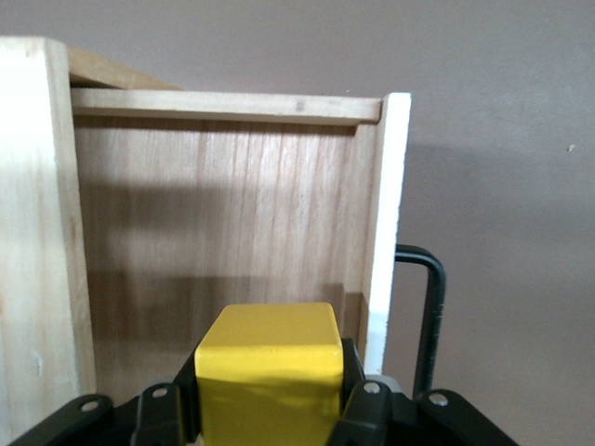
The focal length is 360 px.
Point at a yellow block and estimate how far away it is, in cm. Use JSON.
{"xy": [270, 358], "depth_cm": 12.1}
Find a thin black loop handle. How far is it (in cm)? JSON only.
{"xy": [405, 255], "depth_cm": 19.3}
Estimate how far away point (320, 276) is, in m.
0.223
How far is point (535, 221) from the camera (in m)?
0.323
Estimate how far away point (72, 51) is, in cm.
15.5
